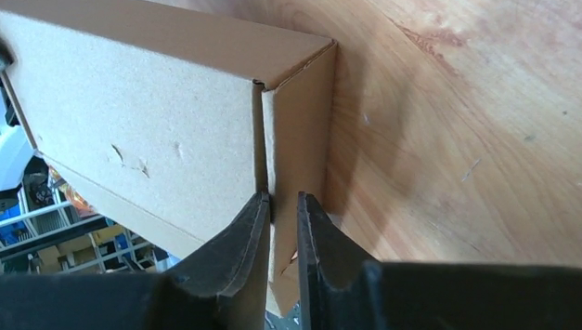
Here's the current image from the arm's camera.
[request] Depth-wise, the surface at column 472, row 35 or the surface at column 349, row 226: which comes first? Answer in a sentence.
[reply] The surface at column 472, row 35 is closer to the camera.
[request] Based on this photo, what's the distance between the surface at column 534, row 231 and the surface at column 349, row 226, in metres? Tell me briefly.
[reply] 0.090 meters
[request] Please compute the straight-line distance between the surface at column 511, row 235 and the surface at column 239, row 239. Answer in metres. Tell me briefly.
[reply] ~0.077 meters
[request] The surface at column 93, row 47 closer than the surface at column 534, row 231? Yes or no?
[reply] no
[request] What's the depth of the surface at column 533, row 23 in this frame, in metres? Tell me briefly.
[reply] 0.092 meters, roughly.
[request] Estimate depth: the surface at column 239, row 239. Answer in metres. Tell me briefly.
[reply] Roughly 0.096 meters from the viewpoint.
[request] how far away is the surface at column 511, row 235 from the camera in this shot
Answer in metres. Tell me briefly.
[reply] Approximately 0.114 meters.
